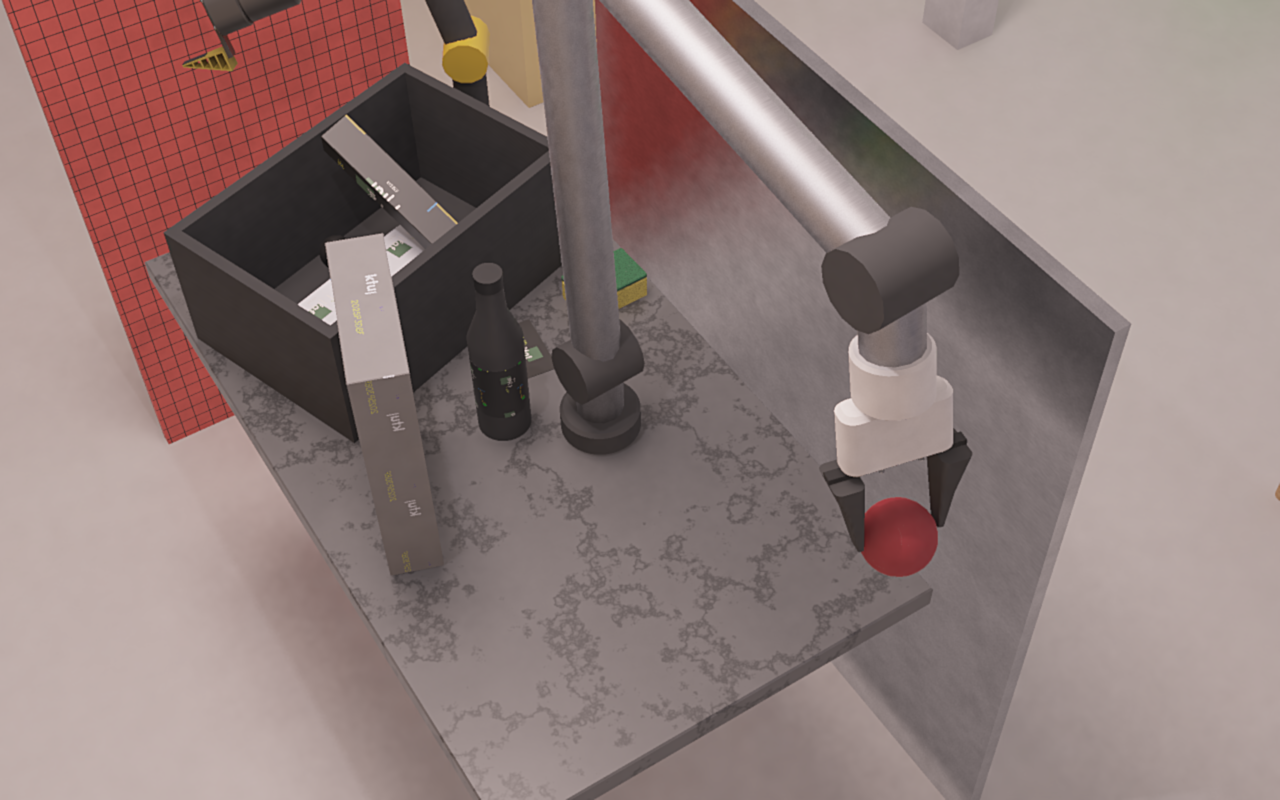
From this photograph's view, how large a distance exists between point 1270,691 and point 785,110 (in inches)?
60.00

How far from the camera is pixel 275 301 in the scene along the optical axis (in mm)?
1678

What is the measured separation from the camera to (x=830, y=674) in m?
2.353

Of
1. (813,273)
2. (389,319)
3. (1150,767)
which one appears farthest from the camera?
(1150,767)

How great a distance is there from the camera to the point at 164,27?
2.143m

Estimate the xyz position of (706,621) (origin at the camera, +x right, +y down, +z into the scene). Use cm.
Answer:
(6.7, 22.4, 161.2)

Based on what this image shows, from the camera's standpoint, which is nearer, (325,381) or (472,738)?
(472,738)

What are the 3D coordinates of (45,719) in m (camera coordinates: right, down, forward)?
(-0.863, 0.464, 2.320)

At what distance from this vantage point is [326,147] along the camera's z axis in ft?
5.950

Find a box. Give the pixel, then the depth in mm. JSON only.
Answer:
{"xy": [386, 182], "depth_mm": 1790}

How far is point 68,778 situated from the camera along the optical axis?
225.8 cm

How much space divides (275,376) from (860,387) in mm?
821

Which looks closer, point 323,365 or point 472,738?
point 472,738

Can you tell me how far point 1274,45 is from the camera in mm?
3324

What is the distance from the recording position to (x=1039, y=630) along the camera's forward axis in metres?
2.398

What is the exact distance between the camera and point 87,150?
220.1cm

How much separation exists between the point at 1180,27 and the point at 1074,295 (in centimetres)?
213.3

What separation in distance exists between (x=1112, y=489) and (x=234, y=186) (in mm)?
1491
